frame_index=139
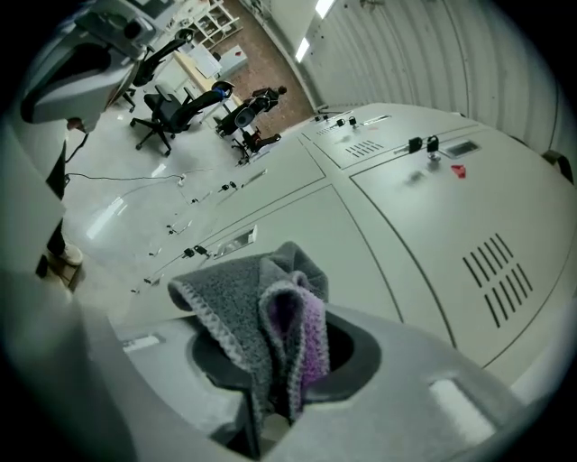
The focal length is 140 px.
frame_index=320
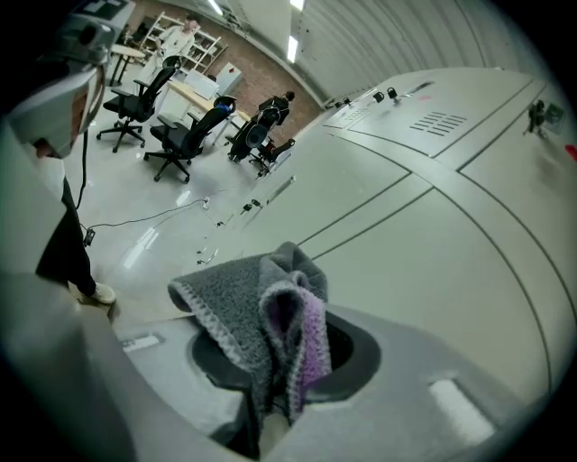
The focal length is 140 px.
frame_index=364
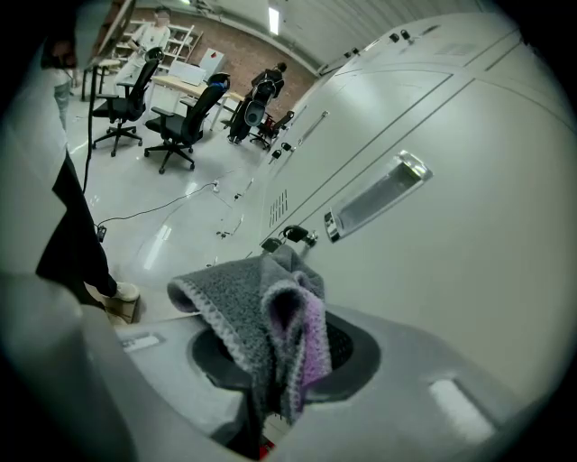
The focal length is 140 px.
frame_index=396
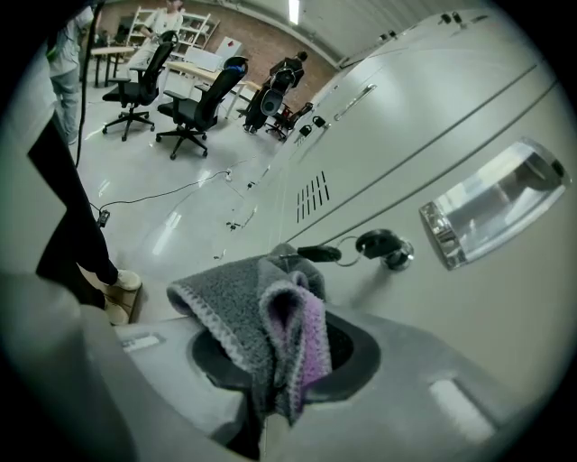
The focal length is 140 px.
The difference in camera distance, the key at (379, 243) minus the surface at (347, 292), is -32 millimetres.
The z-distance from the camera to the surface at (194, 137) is 1240 millimetres.
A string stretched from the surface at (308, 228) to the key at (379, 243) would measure 109 millimetres.
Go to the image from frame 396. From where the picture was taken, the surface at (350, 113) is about 190 millimetres away.
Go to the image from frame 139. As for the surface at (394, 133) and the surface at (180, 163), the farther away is the surface at (180, 163).
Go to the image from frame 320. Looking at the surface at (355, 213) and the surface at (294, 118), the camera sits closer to the surface at (355, 213).
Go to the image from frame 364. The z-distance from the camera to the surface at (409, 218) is 80 millimetres.
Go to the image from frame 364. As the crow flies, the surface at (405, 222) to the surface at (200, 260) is 1291 millimetres.
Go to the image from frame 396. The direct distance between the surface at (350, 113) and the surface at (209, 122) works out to 1550 millimetres.
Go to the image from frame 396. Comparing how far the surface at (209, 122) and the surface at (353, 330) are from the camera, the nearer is the surface at (353, 330).
